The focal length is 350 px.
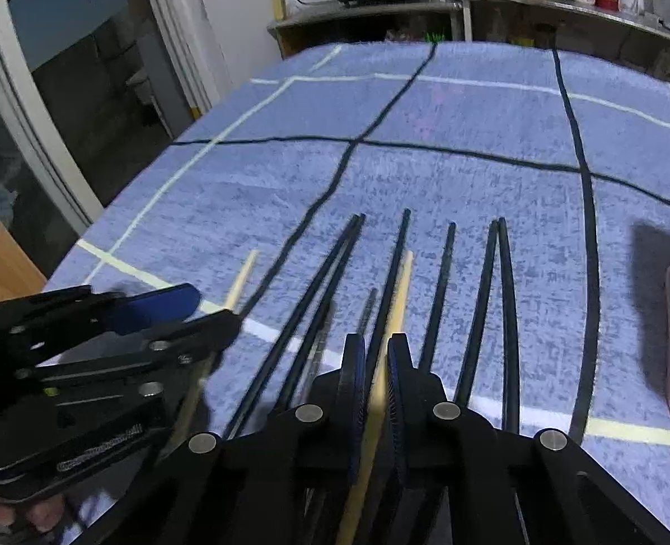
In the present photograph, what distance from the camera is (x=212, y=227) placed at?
22.7 cm

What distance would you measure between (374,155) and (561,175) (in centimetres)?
12.9

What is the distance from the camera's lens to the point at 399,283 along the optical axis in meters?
0.162

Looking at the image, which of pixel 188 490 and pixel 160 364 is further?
pixel 160 364

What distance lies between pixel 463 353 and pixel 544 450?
0.243ft

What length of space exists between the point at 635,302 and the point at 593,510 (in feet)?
0.402

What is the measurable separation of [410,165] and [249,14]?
1206 mm

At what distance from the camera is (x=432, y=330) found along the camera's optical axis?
0.142m

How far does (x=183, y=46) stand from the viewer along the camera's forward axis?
93.0 centimetres

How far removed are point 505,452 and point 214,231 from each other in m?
0.211

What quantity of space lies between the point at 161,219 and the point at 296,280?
14.7 centimetres

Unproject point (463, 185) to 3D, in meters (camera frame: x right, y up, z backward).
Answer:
(0.077, 0.052, -0.193)

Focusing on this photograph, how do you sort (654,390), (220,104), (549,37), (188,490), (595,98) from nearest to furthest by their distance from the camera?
(188,490) → (654,390) → (595,98) → (220,104) → (549,37)

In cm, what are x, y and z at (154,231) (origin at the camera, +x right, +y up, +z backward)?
(-14.2, 3.1, -24.4)

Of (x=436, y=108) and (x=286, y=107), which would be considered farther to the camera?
(x=286, y=107)

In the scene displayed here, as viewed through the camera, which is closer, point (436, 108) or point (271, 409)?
point (271, 409)

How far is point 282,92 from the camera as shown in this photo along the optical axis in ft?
1.216

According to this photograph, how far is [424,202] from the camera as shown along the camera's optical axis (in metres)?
0.193

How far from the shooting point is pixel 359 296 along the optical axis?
0.163 meters

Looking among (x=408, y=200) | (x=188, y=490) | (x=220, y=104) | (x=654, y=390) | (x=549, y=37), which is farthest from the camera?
(x=549, y=37)

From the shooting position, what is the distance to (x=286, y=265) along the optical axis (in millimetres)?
188

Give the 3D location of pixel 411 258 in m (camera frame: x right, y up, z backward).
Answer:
(0.038, 0.007, -0.169)

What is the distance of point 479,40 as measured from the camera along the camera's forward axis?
1.014 m
